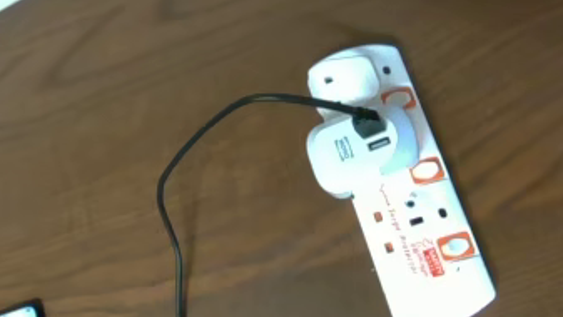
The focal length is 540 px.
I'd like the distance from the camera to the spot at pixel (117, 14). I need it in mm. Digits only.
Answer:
513
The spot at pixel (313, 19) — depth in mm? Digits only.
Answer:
458
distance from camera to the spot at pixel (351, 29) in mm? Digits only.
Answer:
447
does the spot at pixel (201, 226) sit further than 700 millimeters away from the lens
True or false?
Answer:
false
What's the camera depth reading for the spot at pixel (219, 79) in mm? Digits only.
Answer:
468
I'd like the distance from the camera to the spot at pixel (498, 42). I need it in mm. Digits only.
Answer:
418
